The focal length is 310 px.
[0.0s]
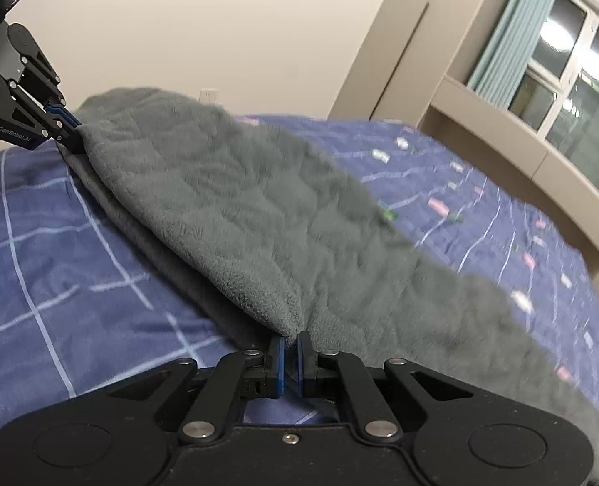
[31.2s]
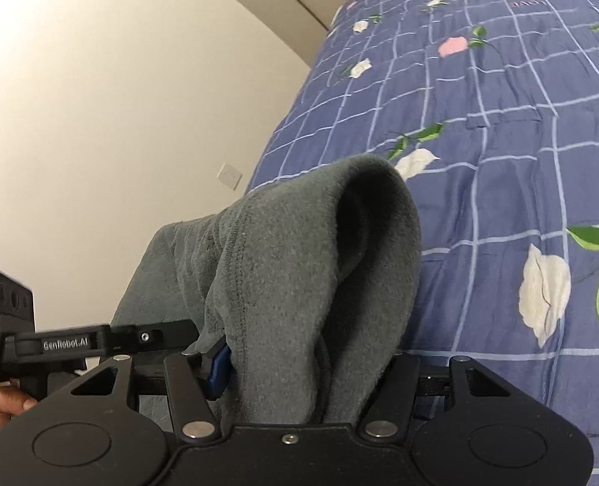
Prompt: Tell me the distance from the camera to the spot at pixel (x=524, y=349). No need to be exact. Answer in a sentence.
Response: I'd say 12 cm.

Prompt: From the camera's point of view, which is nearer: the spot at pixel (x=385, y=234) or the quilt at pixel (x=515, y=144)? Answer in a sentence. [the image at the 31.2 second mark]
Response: The spot at pixel (x=385, y=234) sits closer.

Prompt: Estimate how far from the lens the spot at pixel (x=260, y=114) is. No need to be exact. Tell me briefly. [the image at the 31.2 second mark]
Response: Estimated at 142 cm.

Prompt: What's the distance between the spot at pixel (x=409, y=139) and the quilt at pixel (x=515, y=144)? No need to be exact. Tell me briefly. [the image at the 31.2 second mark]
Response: Roughly 11 cm.

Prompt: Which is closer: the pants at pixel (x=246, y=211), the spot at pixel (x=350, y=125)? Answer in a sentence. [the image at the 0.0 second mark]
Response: The pants at pixel (x=246, y=211) are nearer.

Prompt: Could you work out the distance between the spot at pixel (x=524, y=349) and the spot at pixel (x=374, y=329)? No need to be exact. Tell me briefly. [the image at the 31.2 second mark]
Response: approx 11 cm

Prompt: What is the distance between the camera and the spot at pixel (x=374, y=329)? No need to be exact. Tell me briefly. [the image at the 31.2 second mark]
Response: 8 cm.

